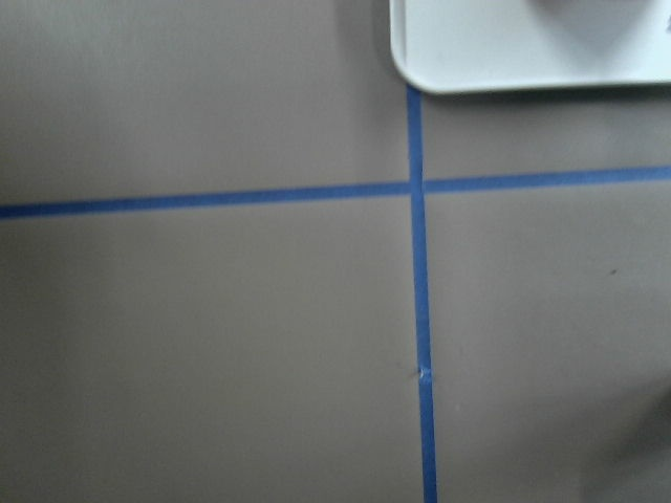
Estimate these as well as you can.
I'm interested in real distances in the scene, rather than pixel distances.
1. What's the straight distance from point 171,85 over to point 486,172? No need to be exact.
0.23 m
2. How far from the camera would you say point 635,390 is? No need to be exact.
0.35 m
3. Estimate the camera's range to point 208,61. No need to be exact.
0.35 m
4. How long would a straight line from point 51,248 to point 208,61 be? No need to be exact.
0.18 m
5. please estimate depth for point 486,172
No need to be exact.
0.35 m
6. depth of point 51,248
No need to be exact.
0.36 m
